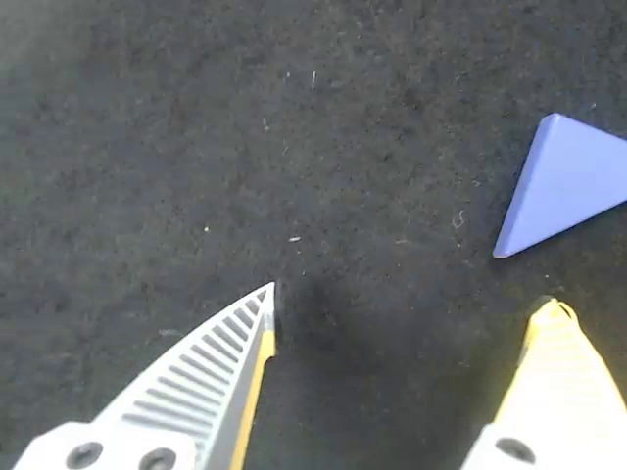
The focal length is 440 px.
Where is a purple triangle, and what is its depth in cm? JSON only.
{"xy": [563, 180], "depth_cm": 13.7}
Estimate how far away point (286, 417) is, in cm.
14.2
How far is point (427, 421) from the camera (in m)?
0.144
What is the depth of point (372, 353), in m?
0.143
